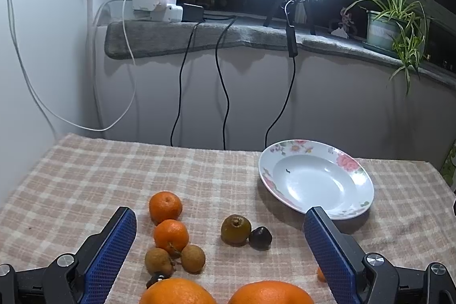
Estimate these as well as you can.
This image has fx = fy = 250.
Q1. If the striped cloth at (72, 192) were pushed directly toward the centre of the photo, which way would it move in the image, left or right?
A1. right

Q2. Suppose the image is mirrored across its vertical midline. Is the striped cloth at (72, 192) then left or right of centre?
A2. right

Q3. Measuring sideways from the floral plate at (305, 174), which edge of the frame, right or left, could a ruler reach only in the longest distance?
A3. left

